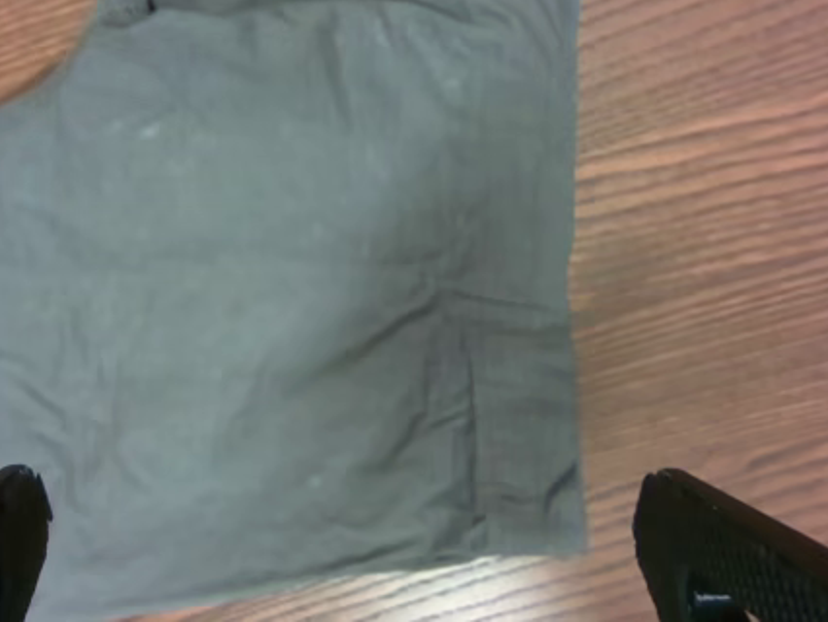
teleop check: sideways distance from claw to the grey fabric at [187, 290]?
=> left: 3.2 in
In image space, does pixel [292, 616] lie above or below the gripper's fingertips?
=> below
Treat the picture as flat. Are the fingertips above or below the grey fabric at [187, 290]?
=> below
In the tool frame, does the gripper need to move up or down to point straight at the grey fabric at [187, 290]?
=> down
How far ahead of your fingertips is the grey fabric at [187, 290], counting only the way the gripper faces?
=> 8.9 in
